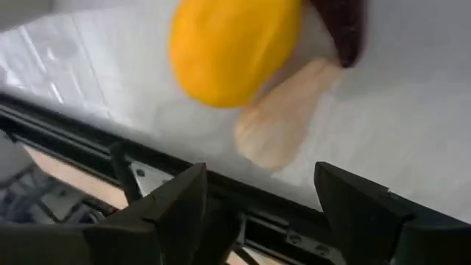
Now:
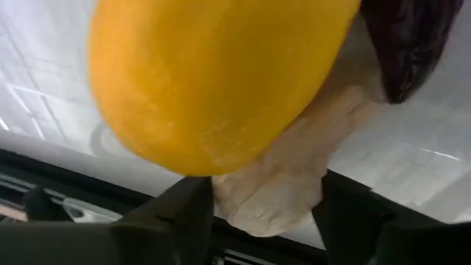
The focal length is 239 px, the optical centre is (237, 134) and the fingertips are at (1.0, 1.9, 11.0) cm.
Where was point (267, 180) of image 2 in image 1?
[263, 120]
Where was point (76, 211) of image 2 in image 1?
[141, 171]
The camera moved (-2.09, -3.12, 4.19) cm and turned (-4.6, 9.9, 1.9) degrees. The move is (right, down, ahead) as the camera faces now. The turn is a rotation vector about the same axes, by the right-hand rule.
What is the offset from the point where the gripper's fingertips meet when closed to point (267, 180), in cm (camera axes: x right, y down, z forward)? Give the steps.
Match in image 1: (263, 120)
Lens distortion: small
Without the rotation = (263, 120) rotated by (4.6, -9.9, -1.9) degrees = (221, 100)
Parallax in y = 100 − 180 = -80 px
Pixels from centre = 100 − 134 = -34 px
Depth = (focal length × move down − pixels from centre × move ahead) / parallax = (239 × (-3.12) − (-34) × 4.19) / (-80) = (-745.68 − (-142.46)) / (-80) = -603.22 / (-80) = 7.5 cm
Right of the camera = (x − centre x) × depth / focal length = (267 − 237) × 7.5 / 239 = 0.9 cm
Down from the camera = (y − centre y) × depth / focal length = (180 − 134) × 7.5 / 239 = 1.4 cm
Offset = (right, down, depth) − fingertips = (0.9, 1.4, 7.5) − (1.0, 1.9, 11.0) = (-0.1, -0.5, -3.5) cm
Between the fingers? maybe
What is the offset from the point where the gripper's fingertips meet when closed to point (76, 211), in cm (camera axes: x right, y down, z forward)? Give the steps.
Match in image 1: (141, 171)
Lens distortion: small
Without the rotation = (141, 171) rotated by (4.6, -9.9, -1.9) degrees = (91, 158)
Parallax in y = 158 − 211 = -53 px
Pixels from centre = 158 − 134 = 24 px
Depth = (focal length × move down − pixels from centre × move ahead) / parallax = (239 × (-3.12) − 24 × 4.19) / (-53) = (-745.68 − 100.56) / (-53) = -846.24 / (-53) = 16.0 cm
Right of the camera = (x − centre x) × depth / focal length = (76 − 237) × 16.0 / 239 = -10.8 cm
Down from the camera = (y − centre y) × depth / focal length = (211 − 134) × 16.0 / 239 = 5.2 cm
Offset = (right, down, depth) − fingertips = (-10.8, 5.2, 16.0) − (1.0, 1.9, 11.0) = (-11.8, 3.3, 5.0) cm
Between the fingers? no
